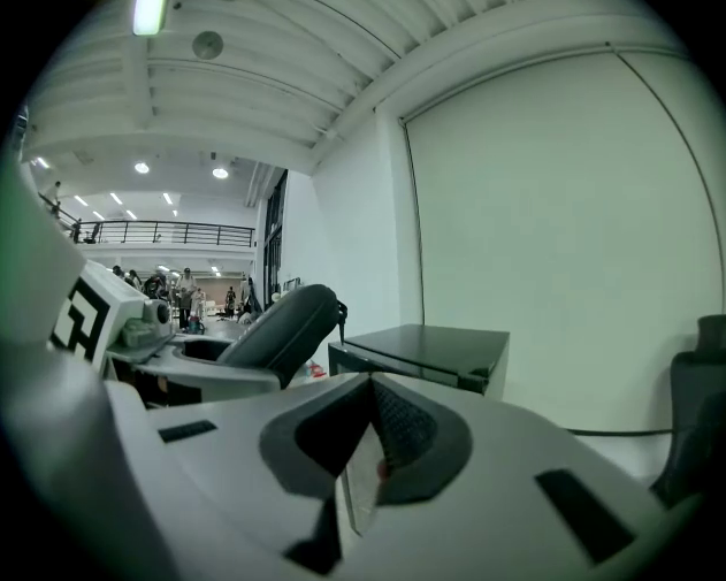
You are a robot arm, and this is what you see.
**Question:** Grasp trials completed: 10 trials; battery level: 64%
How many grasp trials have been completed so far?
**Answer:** 10 trials

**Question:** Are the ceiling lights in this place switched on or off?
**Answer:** The ceiling lights are switched on.

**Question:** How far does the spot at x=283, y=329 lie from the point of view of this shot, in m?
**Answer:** Approximately 0.13 m.

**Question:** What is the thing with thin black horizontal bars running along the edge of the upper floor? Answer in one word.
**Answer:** Railing

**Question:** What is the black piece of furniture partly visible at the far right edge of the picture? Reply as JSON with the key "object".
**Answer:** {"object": "chair"}

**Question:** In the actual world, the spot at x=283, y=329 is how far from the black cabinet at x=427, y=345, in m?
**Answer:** Approximately 0.35 m.

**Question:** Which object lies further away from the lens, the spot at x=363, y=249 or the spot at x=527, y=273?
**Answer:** The spot at x=363, y=249.

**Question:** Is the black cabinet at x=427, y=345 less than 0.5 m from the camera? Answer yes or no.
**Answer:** Yes.

